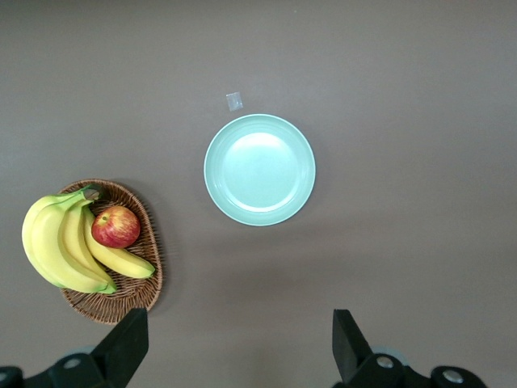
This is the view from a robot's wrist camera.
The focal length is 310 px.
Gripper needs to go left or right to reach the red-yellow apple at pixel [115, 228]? left
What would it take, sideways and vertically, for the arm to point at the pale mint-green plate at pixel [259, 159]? right 0.3 inches and up 3.7 inches
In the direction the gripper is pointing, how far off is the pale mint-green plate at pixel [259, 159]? 16.2 inches
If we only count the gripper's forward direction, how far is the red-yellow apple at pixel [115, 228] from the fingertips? 14.2 inches
